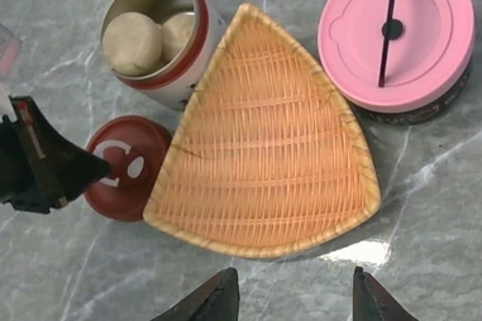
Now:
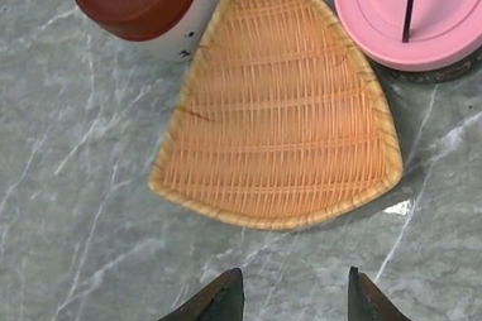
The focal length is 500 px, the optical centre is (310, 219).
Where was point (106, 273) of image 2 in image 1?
[97, 304]
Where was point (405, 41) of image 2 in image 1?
[381, 86]
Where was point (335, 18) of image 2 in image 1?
[319, 66]
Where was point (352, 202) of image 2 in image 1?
[334, 231]
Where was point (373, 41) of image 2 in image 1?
[353, 85]
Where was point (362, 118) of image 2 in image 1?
[343, 155]
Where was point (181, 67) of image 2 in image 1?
[176, 112]
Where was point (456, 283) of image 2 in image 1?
[431, 306]
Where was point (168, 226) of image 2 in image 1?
[160, 258]
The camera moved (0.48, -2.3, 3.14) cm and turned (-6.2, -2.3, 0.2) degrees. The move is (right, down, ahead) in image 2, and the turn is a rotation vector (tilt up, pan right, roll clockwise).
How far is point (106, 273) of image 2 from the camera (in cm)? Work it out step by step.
In image 1: (97, 304)
Lens distortion: small
Corrected for the turn = (97, 304) rotated by (6.2, 2.3, -0.2) degrees = (123, 249)
Parallax in y = 249 - 273 = -24 px
Pixels from centre = 249 - 219 = 30 px
Depth = (focal length * move down - pixels from centre * move ahead) / parallax = (500 * (-2.3) - 30 * 3.14) / (-24) = (-1150 - 94.2) / (-24) = -1244.2 / (-24) = 51.8 cm
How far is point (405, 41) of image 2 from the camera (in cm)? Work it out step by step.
In image 1: (381, 86)
Lens distortion: small
Corrected for the turn = (381, 86) rotated by (6.2, 2.3, -0.2) degrees = (404, 25)
Parallax in y = 25 - 41 = -16 px
Pixels from centre = 25 - 219 = -194 px
Depth = (focal length * move down - pixels from centre * move ahead) / parallax = (500 * (-2.3) - (-194) * 3.14) / (-16) = (-1150 - (-609.16)) / (-16) = -540.84 / (-16) = 33.8 cm
